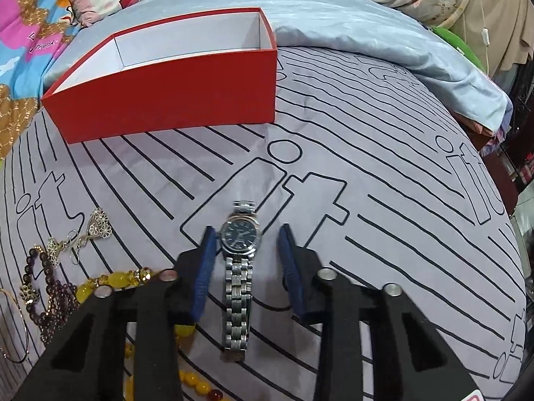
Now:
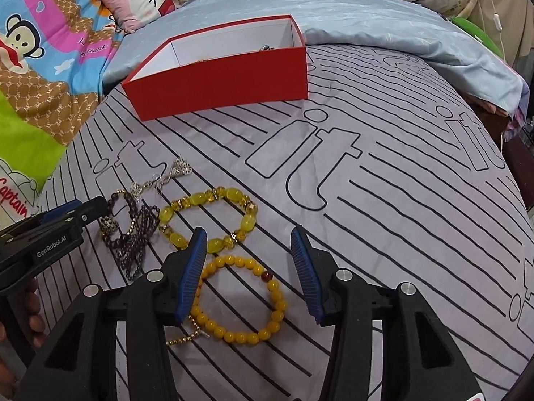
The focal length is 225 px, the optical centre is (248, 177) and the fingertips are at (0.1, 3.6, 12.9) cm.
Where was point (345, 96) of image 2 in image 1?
[325, 120]
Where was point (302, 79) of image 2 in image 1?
[269, 93]
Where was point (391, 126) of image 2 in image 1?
[385, 168]
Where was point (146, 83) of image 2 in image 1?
[74, 95]
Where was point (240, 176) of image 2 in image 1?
[173, 251]
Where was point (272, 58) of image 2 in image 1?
[234, 63]
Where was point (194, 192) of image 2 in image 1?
[115, 269]
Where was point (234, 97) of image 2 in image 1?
[177, 117]
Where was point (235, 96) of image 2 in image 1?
[178, 115]
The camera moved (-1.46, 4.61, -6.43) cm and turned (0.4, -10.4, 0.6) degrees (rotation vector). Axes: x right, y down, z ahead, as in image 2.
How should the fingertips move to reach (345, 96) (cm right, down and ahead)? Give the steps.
In image 1: (325, 120)
Lens distortion: too large to triangulate
Depth ≈ 23.5 cm
Right of the camera ≈ 11.4 cm
Down from the camera ≈ -9.6 cm
Offset = (right, down, depth) - fingertips = (11.4, -9.6, 23.5) - (0.1, 3.6, 12.9) = (11.3, -13.2, 10.6) cm
If I closed now, would that point be between the fingertips? no
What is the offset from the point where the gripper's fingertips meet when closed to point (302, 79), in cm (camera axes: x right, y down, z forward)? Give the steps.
In image 1: (269, 93)
Lens distortion: too large to triangulate
Depth ≈ 22.5 cm
Right of the camera ≈ 6.0 cm
Down from the camera ≈ -10.8 cm
Offset = (right, down, depth) - fingertips = (6.0, -10.8, 22.5) - (0.1, 3.6, 12.9) = (5.9, -14.4, 9.6) cm
If I closed now, would that point be between the fingertips? no
